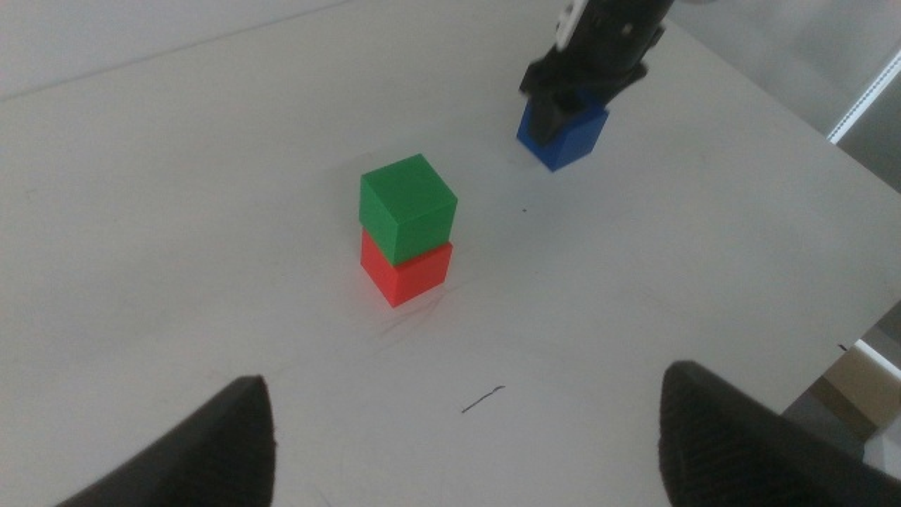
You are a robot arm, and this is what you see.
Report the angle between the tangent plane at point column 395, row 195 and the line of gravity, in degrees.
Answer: roughly 87 degrees
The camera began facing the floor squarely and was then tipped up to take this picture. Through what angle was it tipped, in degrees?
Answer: roughly 38 degrees
